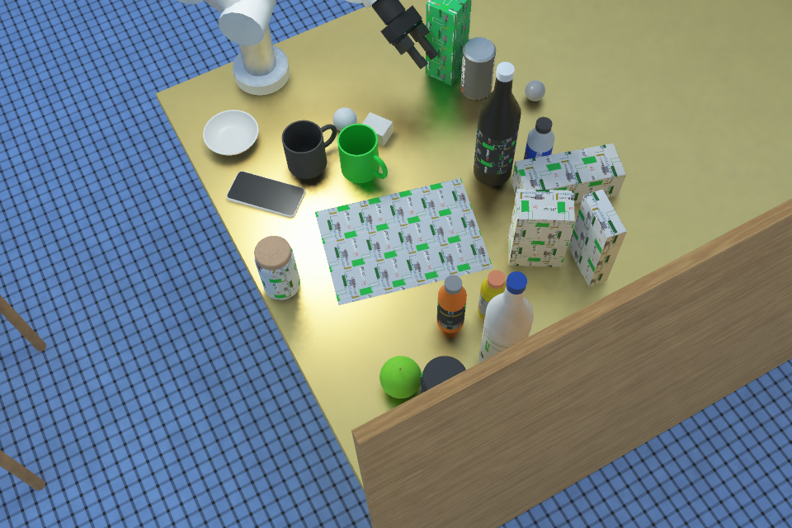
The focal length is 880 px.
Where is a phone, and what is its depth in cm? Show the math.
Pixel: (266, 194)
Edge pixels: (232, 184), (299, 203)
Size in pixels = √((299 − 232)² + (203 − 184)²) = 70 px
True size ≈ 14.3 cm
Depth = focal length × true size / size in pixels = 880 × 14.3 / 70 = 179.8 cm
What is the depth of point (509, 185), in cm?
173.7
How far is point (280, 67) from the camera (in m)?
1.85
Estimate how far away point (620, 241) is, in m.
1.50
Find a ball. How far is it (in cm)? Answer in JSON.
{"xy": [535, 90], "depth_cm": 180.1}
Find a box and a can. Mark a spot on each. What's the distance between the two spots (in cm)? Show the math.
Box: pixel (572, 172), depth ≈ 166.1 cm
Can: pixel (478, 68), depth ≈ 175.0 cm
Difference across the image ≈ 27.5 cm
Depth difference = 175.0 − 166.1 = 8.9 cm
Straight-line distance = √(difference across the image² + depth difference²) = √(27.5² + 8.9²) = 28.9 cm
